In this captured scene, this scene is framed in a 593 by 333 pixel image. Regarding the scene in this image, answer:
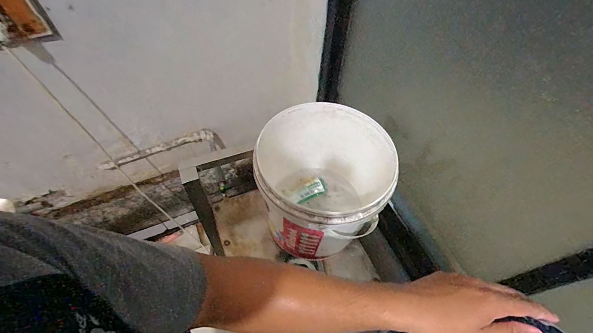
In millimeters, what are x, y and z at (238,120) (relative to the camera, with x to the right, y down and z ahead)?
(-241, -191, 1196)

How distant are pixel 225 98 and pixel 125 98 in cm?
33.5

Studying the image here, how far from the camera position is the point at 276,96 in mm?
1181

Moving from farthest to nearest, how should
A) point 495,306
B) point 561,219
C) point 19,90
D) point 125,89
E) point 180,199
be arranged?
point 180,199
point 125,89
point 19,90
point 561,219
point 495,306

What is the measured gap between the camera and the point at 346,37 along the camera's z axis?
2.571ft

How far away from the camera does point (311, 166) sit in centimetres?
88.7

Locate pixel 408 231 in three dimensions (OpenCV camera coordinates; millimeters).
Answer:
(257, 150, 664)

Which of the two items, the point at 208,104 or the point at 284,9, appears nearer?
the point at 284,9

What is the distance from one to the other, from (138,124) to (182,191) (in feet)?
1.22

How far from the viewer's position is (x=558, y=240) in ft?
1.61

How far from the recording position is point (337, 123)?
29.23 inches

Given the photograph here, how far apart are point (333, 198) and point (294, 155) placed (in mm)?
170

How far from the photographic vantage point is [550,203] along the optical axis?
496mm

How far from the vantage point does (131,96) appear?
0.91 m

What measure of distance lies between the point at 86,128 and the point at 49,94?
15.5 cm

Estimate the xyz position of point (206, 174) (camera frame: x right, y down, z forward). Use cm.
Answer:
(-40.2, 3.6, 128.7)

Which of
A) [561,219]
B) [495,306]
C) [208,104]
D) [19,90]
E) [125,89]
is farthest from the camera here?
[208,104]

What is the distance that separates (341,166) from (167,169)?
30.67 inches

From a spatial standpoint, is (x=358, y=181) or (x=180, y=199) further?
(x=180, y=199)

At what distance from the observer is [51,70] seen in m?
0.75

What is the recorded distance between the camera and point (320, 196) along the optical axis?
0.85 m

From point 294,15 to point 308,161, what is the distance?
0.51m
